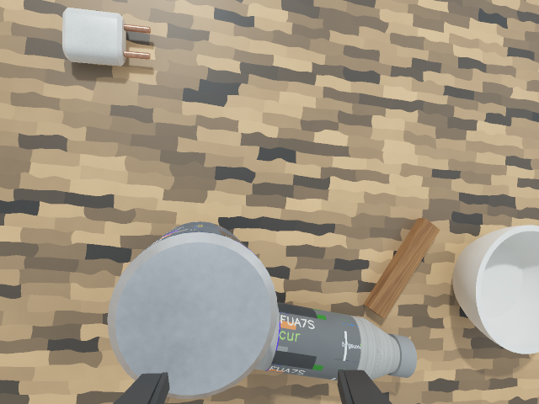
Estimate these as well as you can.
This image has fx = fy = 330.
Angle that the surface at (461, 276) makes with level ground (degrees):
69
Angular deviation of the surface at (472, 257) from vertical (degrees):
14
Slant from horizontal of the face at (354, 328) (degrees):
54
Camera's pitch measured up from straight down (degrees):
12
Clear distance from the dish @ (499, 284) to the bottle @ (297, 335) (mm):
55
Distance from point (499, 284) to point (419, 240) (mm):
98
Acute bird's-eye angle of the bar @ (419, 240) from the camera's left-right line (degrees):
54
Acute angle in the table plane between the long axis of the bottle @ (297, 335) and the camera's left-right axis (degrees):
13
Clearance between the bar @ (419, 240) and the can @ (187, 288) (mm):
103
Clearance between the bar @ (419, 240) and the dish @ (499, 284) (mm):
29
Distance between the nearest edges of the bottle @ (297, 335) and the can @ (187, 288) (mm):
7
